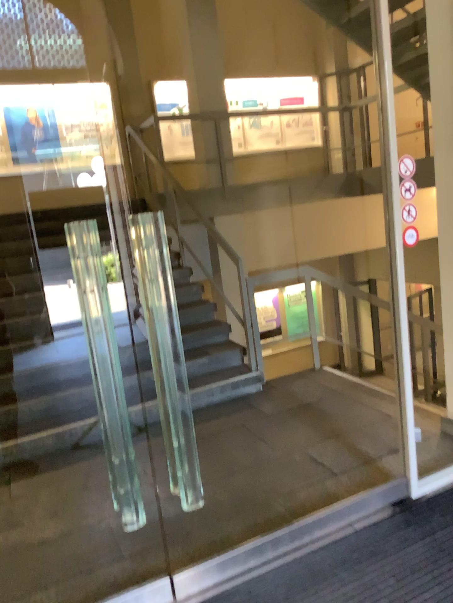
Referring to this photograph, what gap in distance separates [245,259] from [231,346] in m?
0.83

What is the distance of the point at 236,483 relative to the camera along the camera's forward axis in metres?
2.79

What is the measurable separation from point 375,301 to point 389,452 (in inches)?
43.6

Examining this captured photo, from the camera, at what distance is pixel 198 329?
15.2 ft

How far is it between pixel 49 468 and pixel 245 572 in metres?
1.69

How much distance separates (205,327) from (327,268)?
49.6 inches

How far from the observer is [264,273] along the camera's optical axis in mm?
4320

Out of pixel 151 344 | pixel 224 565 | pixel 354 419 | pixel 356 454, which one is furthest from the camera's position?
pixel 354 419

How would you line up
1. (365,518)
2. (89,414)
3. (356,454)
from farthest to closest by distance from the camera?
1. (89,414)
2. (356,454)
3. (365,518)

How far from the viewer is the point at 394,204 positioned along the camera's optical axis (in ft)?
7.43

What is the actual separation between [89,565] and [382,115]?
2.39 metres

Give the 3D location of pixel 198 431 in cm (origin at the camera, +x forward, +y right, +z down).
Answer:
(351, -19, 96)

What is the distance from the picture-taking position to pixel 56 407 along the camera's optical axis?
3773mm

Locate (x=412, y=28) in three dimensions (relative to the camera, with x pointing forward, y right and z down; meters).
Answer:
(3.73, 1.40, -2.00)

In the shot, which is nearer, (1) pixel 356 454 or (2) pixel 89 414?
(1) pixel 356 454

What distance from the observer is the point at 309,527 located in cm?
226

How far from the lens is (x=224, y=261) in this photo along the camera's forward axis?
4031 millimetres

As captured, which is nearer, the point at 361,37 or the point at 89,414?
the point at 89,414

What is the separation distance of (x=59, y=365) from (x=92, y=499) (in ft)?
4.78

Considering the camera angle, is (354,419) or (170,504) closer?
(170,504)

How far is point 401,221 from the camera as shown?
2.33 m

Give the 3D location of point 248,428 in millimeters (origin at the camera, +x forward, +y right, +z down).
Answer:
(3449, 154, 926)

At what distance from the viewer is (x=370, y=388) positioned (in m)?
3.87
